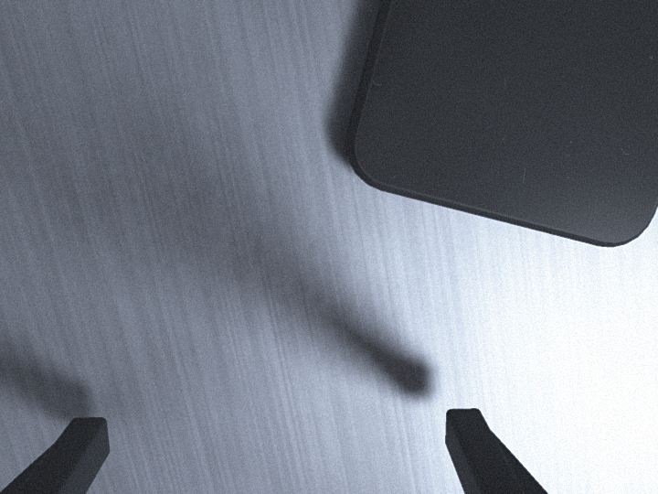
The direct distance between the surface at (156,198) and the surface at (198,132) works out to 1.8 cm.
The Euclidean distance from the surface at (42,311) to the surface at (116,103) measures 5.3 cm.
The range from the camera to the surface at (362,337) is 15.5 cm.
